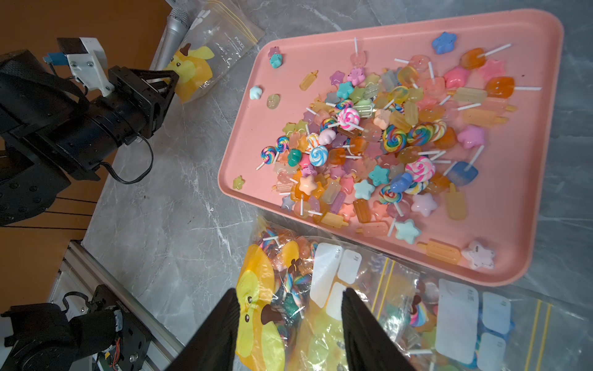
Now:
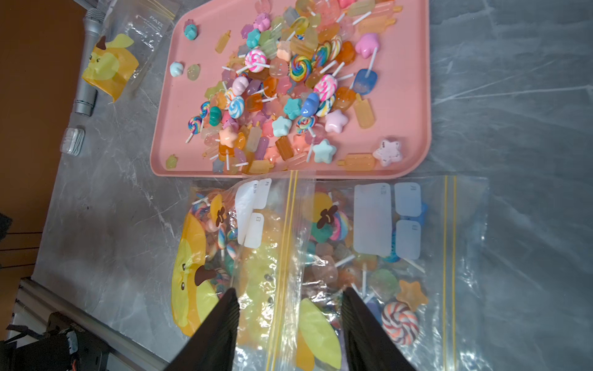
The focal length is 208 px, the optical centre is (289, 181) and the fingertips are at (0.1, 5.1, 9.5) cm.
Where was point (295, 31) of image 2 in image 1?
[394, 100]
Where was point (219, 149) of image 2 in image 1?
[293, 190]
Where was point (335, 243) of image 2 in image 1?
[408, 327]
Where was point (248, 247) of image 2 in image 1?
[329, 315]
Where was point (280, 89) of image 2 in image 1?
[368, 152]
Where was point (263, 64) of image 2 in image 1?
[356, 125]
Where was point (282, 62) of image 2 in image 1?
[377, 129]
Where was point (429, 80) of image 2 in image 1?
[540, 196]
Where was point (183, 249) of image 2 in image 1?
[250, 280]
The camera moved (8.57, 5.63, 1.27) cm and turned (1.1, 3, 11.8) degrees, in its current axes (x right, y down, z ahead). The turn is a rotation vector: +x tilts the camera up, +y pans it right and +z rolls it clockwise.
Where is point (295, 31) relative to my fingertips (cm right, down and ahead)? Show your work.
Same point in image 1: (394, 100)
Lens distortion: small
Corrected for the turn = (394, 100) rotated by (-1.1, -3, -11.8) degrees = (362, 88)
Shift in x = 362 - 295 = 67 px
Pixels from centre = 362 - 289 = 73 px
Depth = (focal length * move right - pixels from centre * move ahead) / shift = (208 * 8.57 - 73 * 1.27) / 67 = (1782.56 - 92.71) / 67 = 1689.85 / 67 = 25.2 cm
Right of the camera: about 0.7 cm
Down from the camera: about -16.8 cm
From the fingertips = (right, down, depth) - fingertips = (0.7, -16.8, 25.2) - (0.1, 5.1, 9.5) = (0.6, -21.9, 15.7) cm
Would closing now pinch that exact spot? no
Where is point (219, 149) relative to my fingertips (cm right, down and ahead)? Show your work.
Same point in image 1: (293, 190)
Lens distortion: small
Corrected for the turn = (293, 190) rotated by (-1.1, -3, -11.8) degrees = (284, 194)
Shift in x = 284 - 219 = 65 px
Pixels from centre = 284 - 289 = -5 px
Depth = (focal length * move right - pixels from centre * move ahead) / shift = (208 * 8.57 - (-5) * 1.27) / 65 = (1782.56 - (-6.35)) / 65 = 1788.91 / 65 = 27.5 cm
Right of the camera: about -9.3 cm
Down from the camera: about -3.9 cm
From the fingertips = (right, down, depth) - fingertips = (-9.3, -3.9, 27.5) - (0.1, 5.1, 9.5) = (-9.4, -9.0, 18.0) cm
Would closing now pinch that exact spot? no
